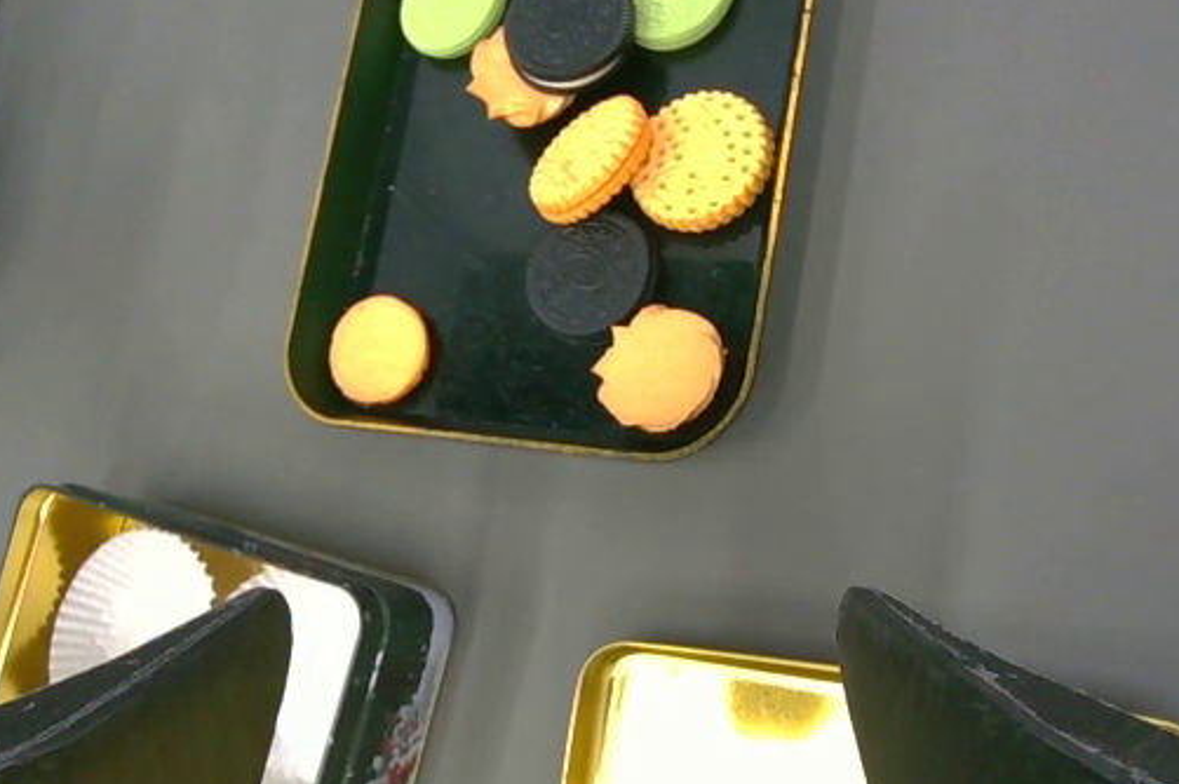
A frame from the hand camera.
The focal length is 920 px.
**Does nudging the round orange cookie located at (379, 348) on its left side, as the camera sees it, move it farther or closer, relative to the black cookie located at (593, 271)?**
closer

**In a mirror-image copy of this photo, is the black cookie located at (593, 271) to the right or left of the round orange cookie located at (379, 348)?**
left

